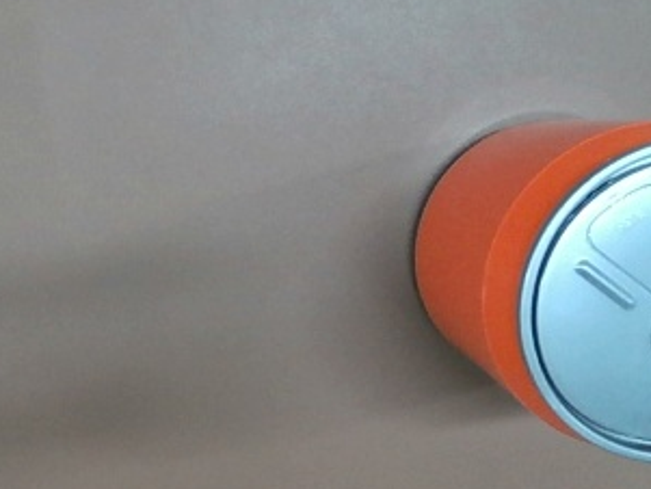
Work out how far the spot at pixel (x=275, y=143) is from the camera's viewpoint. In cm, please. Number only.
60.8
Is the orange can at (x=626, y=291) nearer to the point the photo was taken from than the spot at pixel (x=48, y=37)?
Yes.
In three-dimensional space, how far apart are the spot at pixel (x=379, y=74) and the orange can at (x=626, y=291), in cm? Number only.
24.8
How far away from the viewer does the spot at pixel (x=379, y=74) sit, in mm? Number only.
610
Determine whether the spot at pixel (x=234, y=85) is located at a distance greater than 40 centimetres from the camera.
Yes.
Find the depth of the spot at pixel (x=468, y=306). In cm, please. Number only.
50.5
